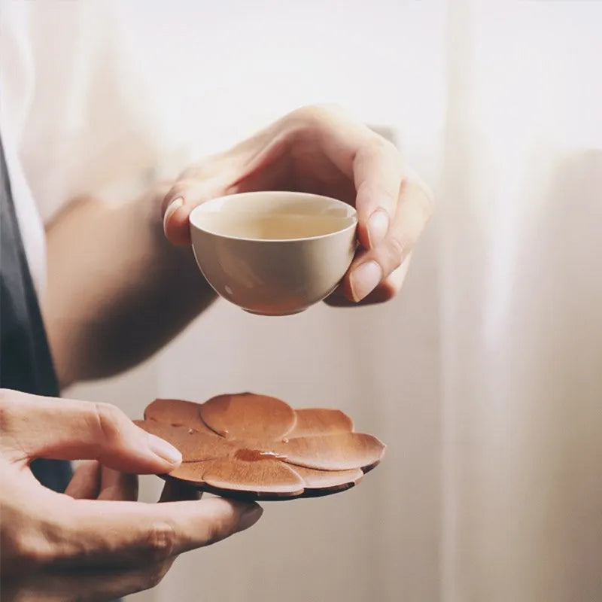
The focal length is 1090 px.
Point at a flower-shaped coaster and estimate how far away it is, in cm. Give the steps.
Location: (262, 447)
Endpoints: (138, 424), (379, 460)
Size in pixels = sqrt((379 - 138)**2 + (460 - 424)**2) = 244 px
Real size ~ 10.8 cm
Distance from the camera = focal length * real size / size in pixels = 1090 * 10.8 / 244 = 48.2 cm
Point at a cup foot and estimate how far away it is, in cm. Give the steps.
Location: (275, 312)
Endpoints: (241, 308), (306, 308)
Size in pixels = 306 - 241 = 65 px
Real size ~ 2.9 cm
Distance from the camera = focal length * real size / size in pixels = 1090 * 2.9 / 65 = 48.6 cm
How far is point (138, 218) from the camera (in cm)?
62.6
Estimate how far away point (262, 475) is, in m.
0.46
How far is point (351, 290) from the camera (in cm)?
48.4
